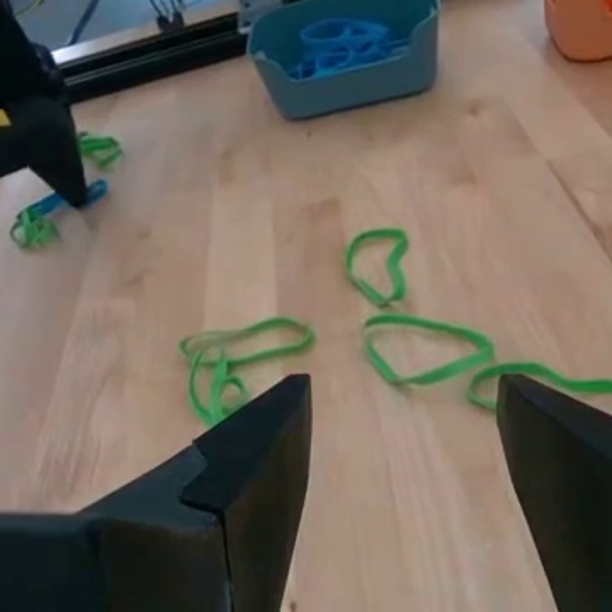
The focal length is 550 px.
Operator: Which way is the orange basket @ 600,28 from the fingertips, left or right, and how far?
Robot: 16.7 centimetres right
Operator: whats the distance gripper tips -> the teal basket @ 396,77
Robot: 38.3 centimetres
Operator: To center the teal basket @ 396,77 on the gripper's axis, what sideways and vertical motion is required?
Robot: 1.9 centimetres right / 8.1 centimetres up
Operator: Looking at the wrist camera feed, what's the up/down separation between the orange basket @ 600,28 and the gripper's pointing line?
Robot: 11.4 centimetres up
